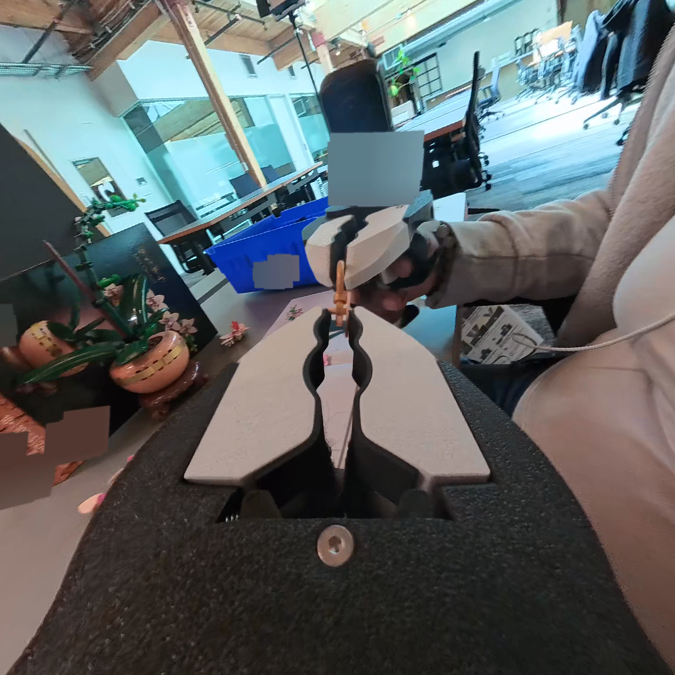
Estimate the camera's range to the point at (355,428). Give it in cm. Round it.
About 8 cm
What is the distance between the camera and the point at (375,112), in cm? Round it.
About 21 cm
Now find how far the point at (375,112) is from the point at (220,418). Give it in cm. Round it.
About 23 cm
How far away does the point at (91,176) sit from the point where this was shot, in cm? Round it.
About 417 cm
